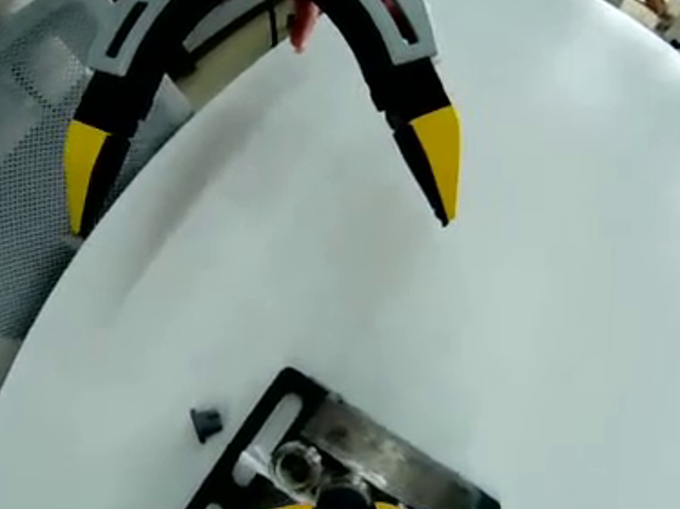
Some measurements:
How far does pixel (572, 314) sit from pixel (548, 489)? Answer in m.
0.106 meters
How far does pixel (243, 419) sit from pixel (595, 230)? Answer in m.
0.257 meters
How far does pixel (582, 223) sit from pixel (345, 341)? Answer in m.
0.183 meters
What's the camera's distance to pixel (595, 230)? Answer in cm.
22.7 centimeters
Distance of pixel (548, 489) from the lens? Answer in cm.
16.1 centimeters
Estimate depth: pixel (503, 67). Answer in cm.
29.7 centimeters
